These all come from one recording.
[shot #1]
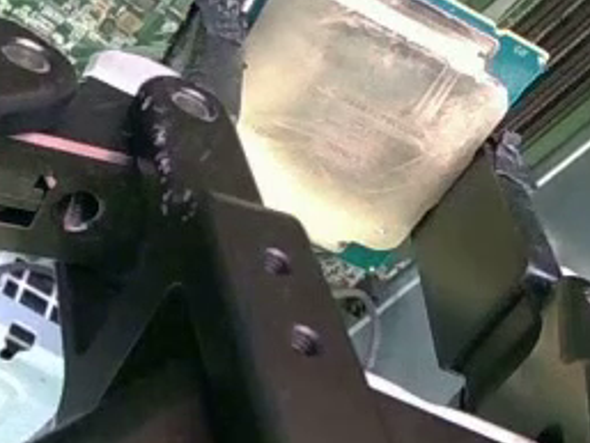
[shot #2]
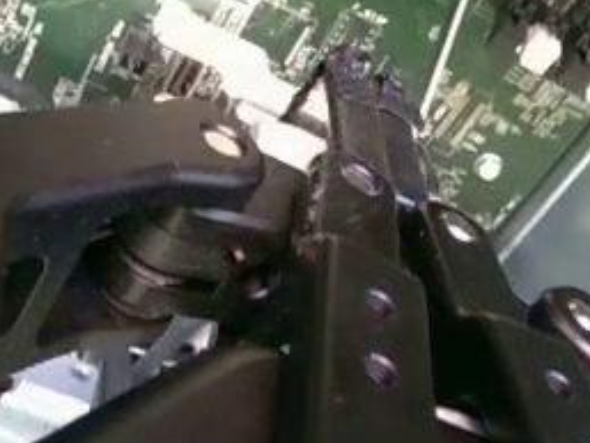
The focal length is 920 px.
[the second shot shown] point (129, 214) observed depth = 11cm
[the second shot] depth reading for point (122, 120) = 11cm
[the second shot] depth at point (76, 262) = 11cm
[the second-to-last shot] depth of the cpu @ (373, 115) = 14cm
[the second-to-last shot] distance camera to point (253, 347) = 7cm
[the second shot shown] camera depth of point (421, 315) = 10cm
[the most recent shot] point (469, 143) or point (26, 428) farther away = point (469, 143)
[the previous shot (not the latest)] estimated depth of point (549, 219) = 30cm
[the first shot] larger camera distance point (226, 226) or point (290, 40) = point (290, 40)
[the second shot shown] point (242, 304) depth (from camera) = 11cm
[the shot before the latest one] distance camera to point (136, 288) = 10cm
